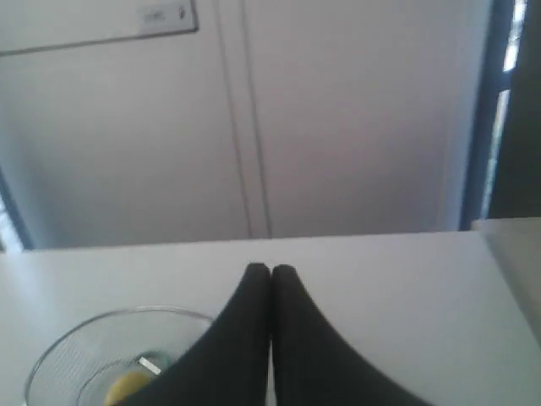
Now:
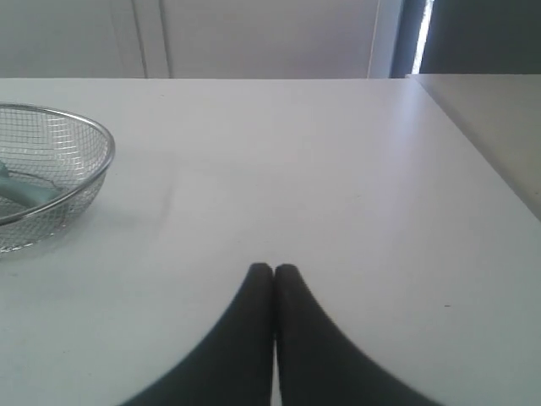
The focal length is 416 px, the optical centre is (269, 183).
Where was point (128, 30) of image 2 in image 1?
[238, 180]
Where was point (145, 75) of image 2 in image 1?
[253, 211]
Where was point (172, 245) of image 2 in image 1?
out of view
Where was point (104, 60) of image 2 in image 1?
[221, 203]
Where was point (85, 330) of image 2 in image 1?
out of view
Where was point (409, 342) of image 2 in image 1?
out of view
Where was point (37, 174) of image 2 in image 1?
hidden
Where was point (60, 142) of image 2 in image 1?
hidden
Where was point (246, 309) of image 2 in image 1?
on the gripper
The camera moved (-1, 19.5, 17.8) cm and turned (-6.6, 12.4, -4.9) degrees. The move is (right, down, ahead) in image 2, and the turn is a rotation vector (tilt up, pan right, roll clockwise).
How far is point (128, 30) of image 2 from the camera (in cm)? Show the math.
Match in image 1: (238, 180)
Lens distortion: small
Without the rotation = (238, 180) rotated by (6.6, -12.4, 4.9) degrees = (146, 124)
Parallax in y = 124 - 30 = 94 px
Pixels from centre = 124 - 183 = -59 px
Depth = (focal length * move down - pixels from centre * move ahead) / parallax = (416 * 19.5 - (-59) * 17.8) / 94 = (8112 - (-1050.2)) / 94 = 9162.2 / 94 = 97.5 cm
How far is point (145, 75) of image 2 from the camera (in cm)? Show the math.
Match in image 1: (253, 211)
Lens distortion: small
Without the rotation = (253, 211) rotated by (6.6, -12.4, 4.9) degrees = (160, 158)
Parallax in y = 158 - 75 = 83 px
Pixels from centre = 158 - 183 = -25 px
Depth = (focal length * move down - pixels from centre * move ahead) / parallax = (416 * 19.5 - (-25) * 17.8) / 83 = (8112 - (-445)) / 83 = 8557 / 83 = 103.1 cm
